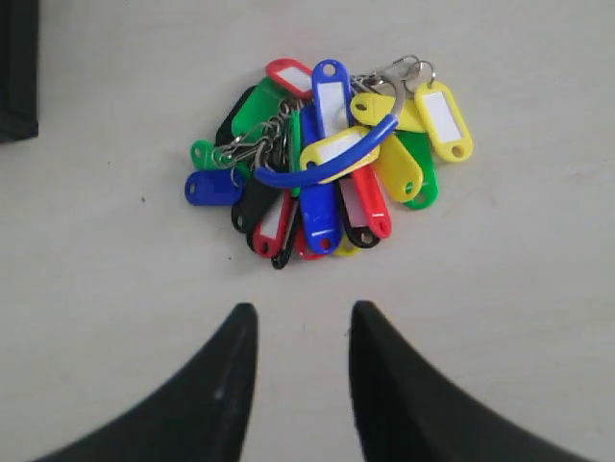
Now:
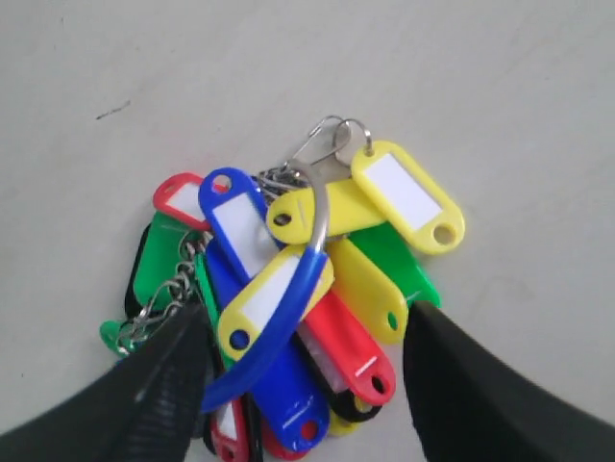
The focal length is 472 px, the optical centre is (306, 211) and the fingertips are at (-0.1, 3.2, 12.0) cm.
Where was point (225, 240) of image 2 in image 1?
[319, 107]
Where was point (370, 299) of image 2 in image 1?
[398, 173]
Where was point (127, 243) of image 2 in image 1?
[228, 95]
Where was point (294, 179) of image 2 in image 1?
[373, 87]
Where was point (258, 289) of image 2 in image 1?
[330, 143]
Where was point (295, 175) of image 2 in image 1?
[378, 82]
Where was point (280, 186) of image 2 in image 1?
[362, 87]
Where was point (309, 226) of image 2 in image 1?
[378, 116]
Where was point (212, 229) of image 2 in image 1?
[313, 97]
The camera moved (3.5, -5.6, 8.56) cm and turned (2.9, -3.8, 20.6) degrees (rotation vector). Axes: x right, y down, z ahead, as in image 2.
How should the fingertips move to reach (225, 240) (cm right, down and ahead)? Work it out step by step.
Same point in image 1: (319, 107)
Lens distortion: small
Corrected for the turn = (319, 107) rotated by (-2.9, 3.8, -20.6) degrees = (317, 128)
Shift in y = 128 - 240 = -112 px
Pixels from centre = 128 - 211 = -83 px
Depth = (focal length · move down - pixels from centre · move ahead) / shift = (472 · (-5.6) - (-83) · 8.56) / (-112) = (-2643.2 - (-710.48)) / (-112) = -1932.72 / (-112) = 17.3 cm
Right of the camera = (x - centre x) · depth / focal length = (225 - 306) · 17.3 / 472 = -3.0 cm
Down from the camera = (y - centre y) · depth / focal length = (240 - 211) · 17.3 / 472 = 1.1 cm
From the fingertips = (right, down, depth) - fingertips = (-3.0, 1.1, 17.3) - (-0.1, 3.2, 12.0) = (-2.9, -2.1, 5.3) cm
Would closing now pinch that exact spot? no
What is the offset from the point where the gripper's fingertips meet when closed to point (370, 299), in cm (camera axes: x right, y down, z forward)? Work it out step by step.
Same point in image 1: (398, 173)
Lens distortion: small
Corrected for the turn = (398, 173) rotated by (-2.9, 3.8, -20.6) degrees = (414, 160)
Shift in y = 160 - 299 = -139 px
Pixels from centre = 160 - 211 = -51 px
Depth = (focal length · move down - pixels from centre · move ahead) / shift = (472 · (-5.6) - (-51) · 8.56) / (-139) = (-2643.2 - (-436.56)) / (-139) = -2206.64 / (-139) = 15.9 cm
Right of the camera = (x - centre x) · depth / focal length = (370 - 306) · 15.9 / 472 = 2.2 cm
Down from the camera = (y - centre y) · depth / focal length = (299 - 211) · 15.9 / 472 = 3.0 cm
From the fingertips = (right, down, depth) - fingertips = (2.2, 3.0, 15.9) - (-0.1, 3.2, 12.0) = (2.3, -0.2, 3.9) cm
Would closing now pinch that exact spot? no
